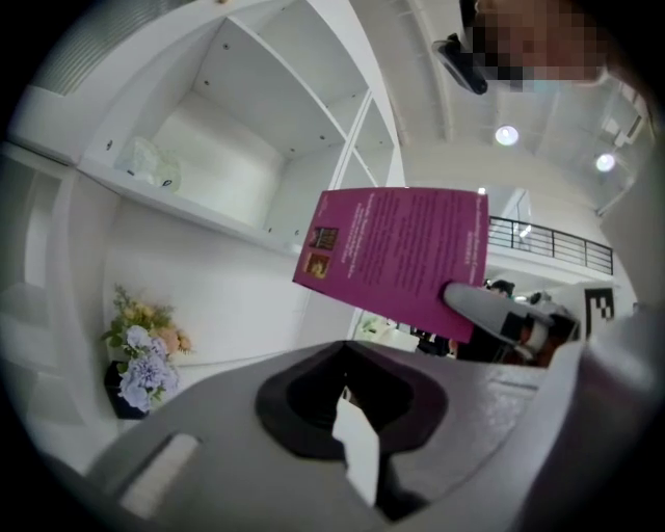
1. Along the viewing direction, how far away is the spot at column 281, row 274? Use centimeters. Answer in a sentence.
It's about 57.5 centimeters away.
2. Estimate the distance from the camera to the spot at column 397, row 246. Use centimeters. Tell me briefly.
16.0 centimeters from the camera.
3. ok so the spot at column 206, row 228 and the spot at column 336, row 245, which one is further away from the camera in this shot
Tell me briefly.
Looks like the spot at column 206, row 228.
